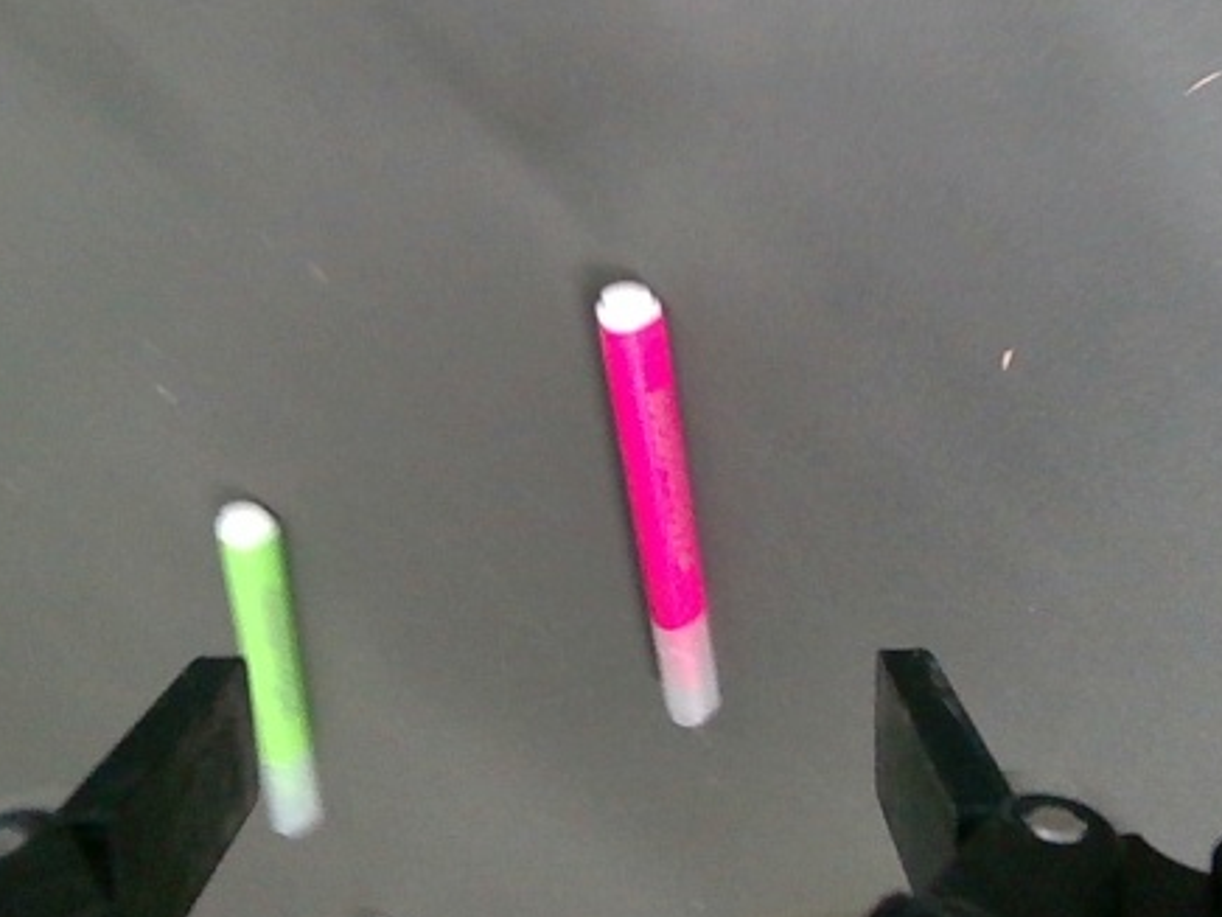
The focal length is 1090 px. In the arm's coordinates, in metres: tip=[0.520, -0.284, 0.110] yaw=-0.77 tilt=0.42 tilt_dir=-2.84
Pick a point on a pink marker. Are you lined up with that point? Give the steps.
Pink marker: pixel (632, 318)
Going straight down, the gripper lands at: (691, 361)
Gap right in the image ≈ -0.012 m
Gap up in the image ≈ 0.016 m
Image right, in the arm's axes = (cos(yaw), sin(yaw)) = (cos(-0.77), sin(-0.77)) = (0.718, -0.696)
Image up, in the arm's axes = (-sin(yaw), cos(yaw)) = (0.696, 0.718)
Move = gap right * image right + gap up * image up = -0.012 * (0.718, -0.696) + 0.016 * (0.696, 0.718) = (0.003, 0.020) m
Target = tip + move = (0.520, -0.284) + (0.003, 0.020) = (0.523, -0.264) m
Distance to move = sqrt(0.003^2 + 0.020^2) = 0.02022 m
Lined up (within 0.02 m)? 0.02022 >= 0.02, so no
